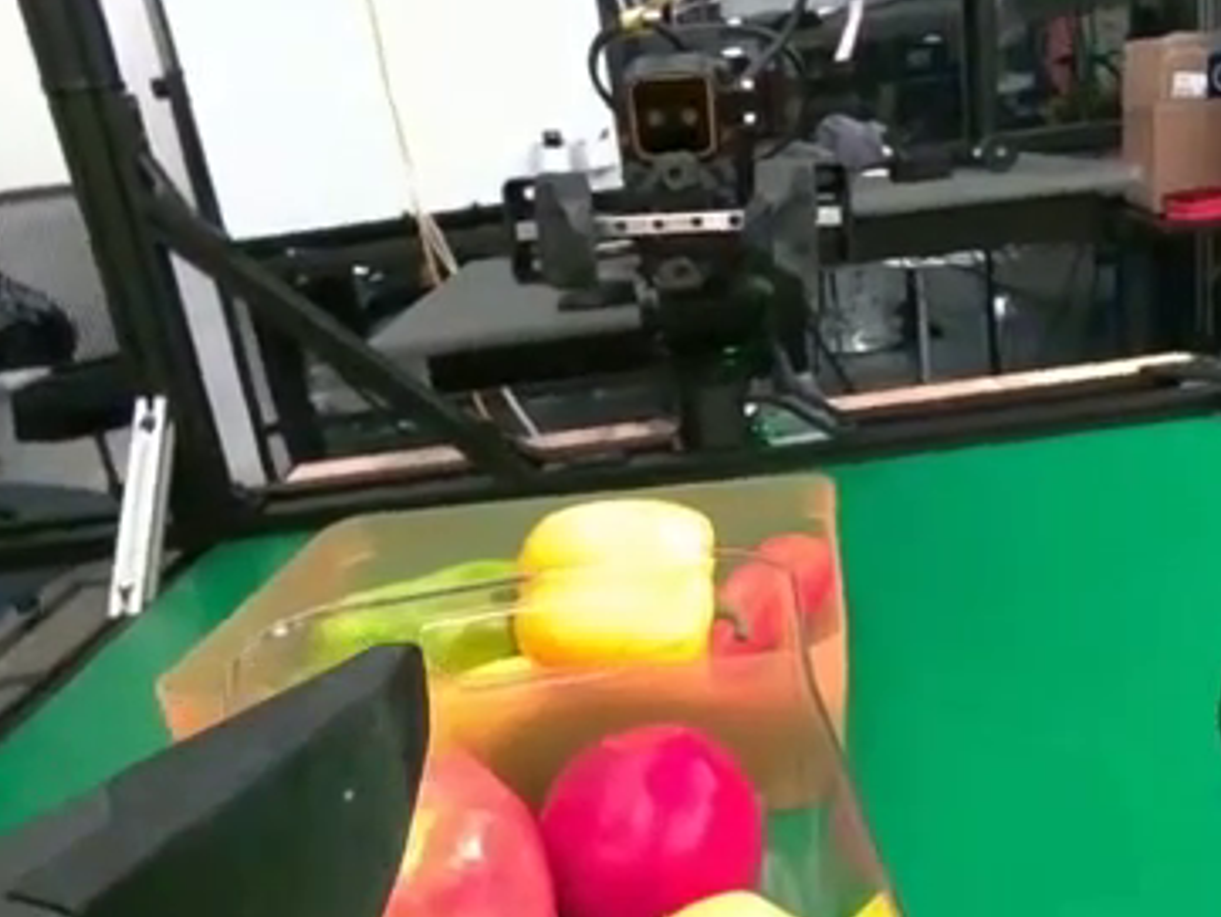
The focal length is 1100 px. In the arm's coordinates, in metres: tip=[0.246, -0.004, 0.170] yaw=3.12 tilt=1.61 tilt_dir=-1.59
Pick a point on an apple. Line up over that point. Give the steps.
Apple: at (647, 837)
Spot straight below the gripper: below the image
Error right in the image ≈ -0.055 m
Error up in the image ≈ 0.165 m
Image right, in the arm's axes = (cos(yaw), sin(yaw)) = (cos(3.12), sin(3.12)) = (-1.000, 0.022)
Image up, in the arm's axes = (-sin(yaw), cos(yaw)) = (-0.022, -1.000)
Move = error right * image right + error up * image up = -0.055 * (-1.000, 0.022) + 0.165 * (-0.022, -1.000) = (0.051, -0.166) m
New position = tip + move = (0.246, -0.004) + (0.051, -0.166) = (0.297, -0.170) m
Length of the move = sqrt(0.051^2 + (-0.166)^2) = 0.174 m
Lined up to begin with (within 0.02 m)? 0.174 >= 0.02, so no
